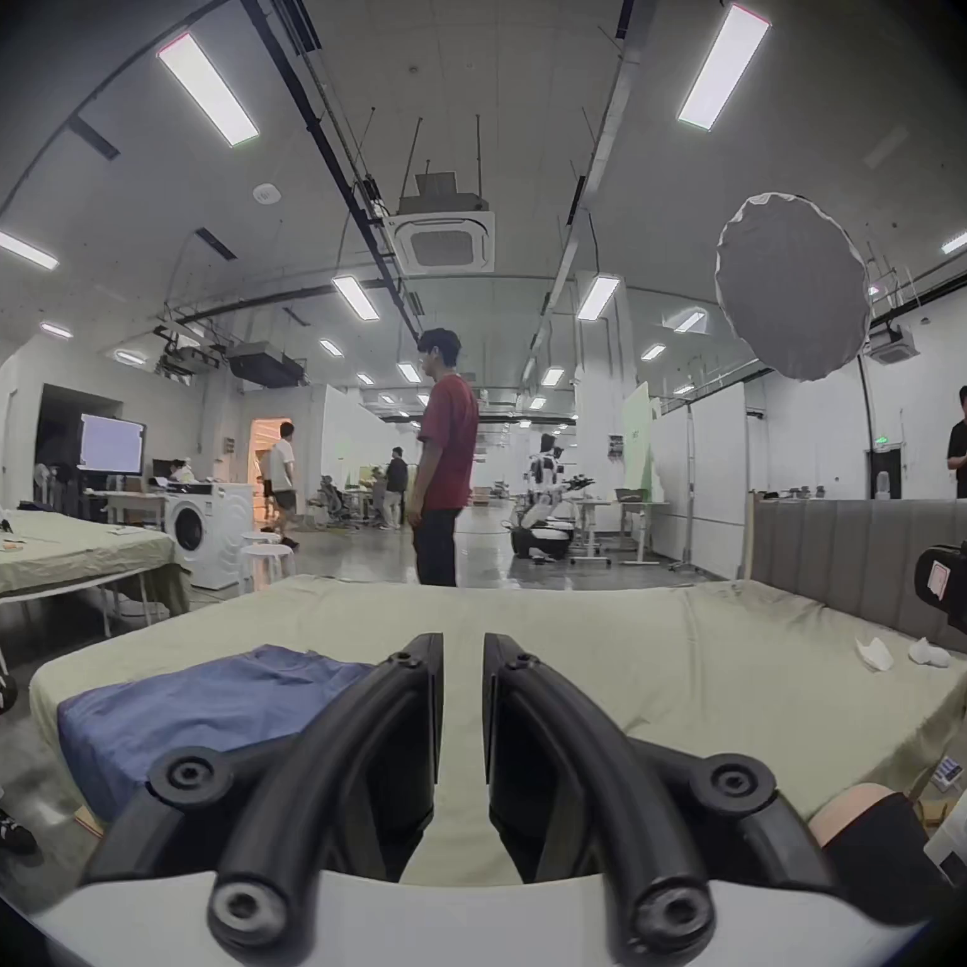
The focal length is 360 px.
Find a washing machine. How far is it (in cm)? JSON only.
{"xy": [208, 519], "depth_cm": 223.5}
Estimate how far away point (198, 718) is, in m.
0.348
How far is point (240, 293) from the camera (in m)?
6.099
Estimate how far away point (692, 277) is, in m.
5.568
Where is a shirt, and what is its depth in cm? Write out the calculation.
Pixel: (451, 418)
Edges: (439, 509), (454, 373)
Size in the image = sqrt((454 - 439)^2 + (509 - 373)^2) = 137 px
Real size ≈ 66.6 cm
Depth = focal length * real size / size in the image = 360 * 66.6 / 137 = 175.0 cm
